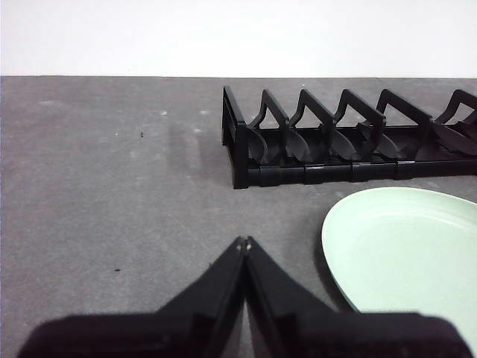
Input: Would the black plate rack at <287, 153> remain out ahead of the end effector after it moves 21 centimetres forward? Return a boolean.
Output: true
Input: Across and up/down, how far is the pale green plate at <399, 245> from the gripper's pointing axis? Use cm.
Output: 14.1 right, then 9.2 down
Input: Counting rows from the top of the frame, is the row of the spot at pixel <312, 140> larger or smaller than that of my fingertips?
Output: smaller
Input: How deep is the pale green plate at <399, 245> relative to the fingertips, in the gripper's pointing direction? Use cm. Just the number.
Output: 15.3
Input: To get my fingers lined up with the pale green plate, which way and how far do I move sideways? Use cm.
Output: 14.1 right
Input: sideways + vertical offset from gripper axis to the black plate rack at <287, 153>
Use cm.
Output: 5.0 right, then 3.7 down
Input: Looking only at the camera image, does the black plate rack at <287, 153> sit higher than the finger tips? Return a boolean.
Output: true
